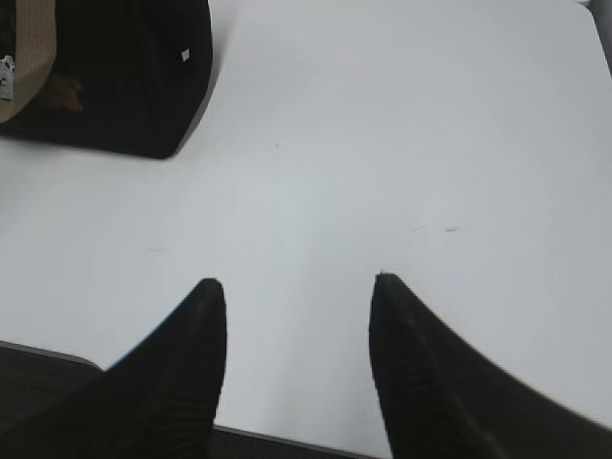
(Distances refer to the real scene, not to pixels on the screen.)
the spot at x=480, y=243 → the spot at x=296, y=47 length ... 31.0 cm
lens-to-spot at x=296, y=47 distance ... 54.5 cm
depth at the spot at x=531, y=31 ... 56.7 cm
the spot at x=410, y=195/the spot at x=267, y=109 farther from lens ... the spot at x=267, y=109
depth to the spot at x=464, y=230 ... 39.6 cm
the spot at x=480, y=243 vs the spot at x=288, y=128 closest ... the spot at x=480, y=243
